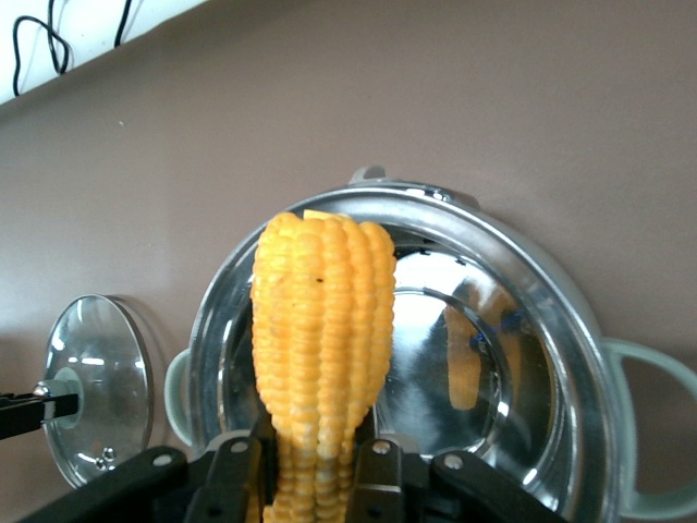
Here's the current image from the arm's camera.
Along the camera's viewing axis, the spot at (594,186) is 29 centimeters out.
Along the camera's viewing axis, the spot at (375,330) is 12 centimeters out.
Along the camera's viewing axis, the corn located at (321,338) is 12 centimeters out.
